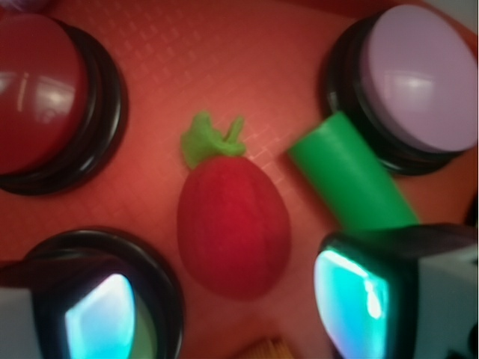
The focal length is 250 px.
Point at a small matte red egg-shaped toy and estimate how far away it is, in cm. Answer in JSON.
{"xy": [233, 228], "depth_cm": 7.7}
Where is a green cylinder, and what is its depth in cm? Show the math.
Location: (348, 180)
Opposite edges: (326, 204), (381, 165)
Apparent size = sqrt((381 - 326)^2 + (204 - 165)^2) = 67 px
Real size ≈ 2.8 cm
Distance = focal length * real size / apparent size = 250 * 2.8 / 67 = 10.4 cm
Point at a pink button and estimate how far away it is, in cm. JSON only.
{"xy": [423, 83], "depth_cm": 9.6}
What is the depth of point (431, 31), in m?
0.10
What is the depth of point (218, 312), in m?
0.12
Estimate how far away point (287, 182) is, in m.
0.12
